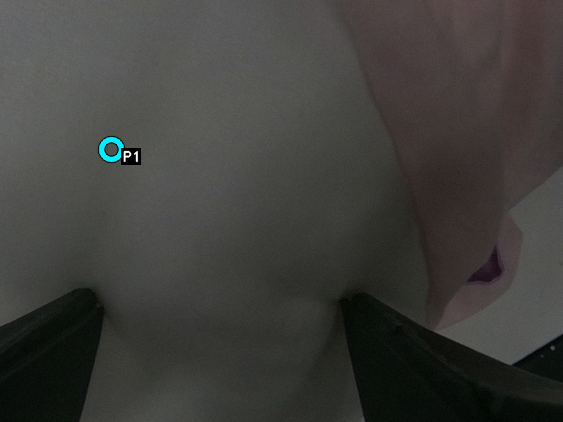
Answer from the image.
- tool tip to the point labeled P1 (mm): 59
